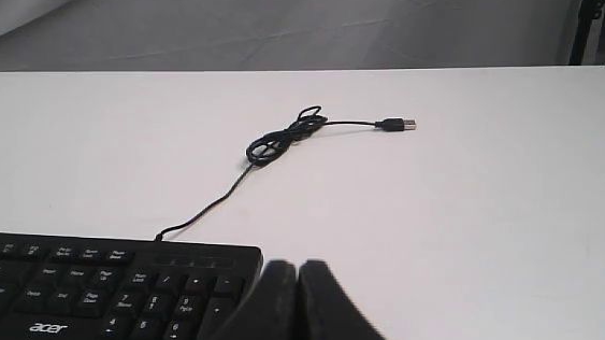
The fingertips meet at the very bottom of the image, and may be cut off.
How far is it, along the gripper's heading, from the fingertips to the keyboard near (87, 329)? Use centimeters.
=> 15.1 cm
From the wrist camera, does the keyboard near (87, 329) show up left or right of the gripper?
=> Left
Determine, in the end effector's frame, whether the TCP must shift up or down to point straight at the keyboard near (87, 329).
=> Down
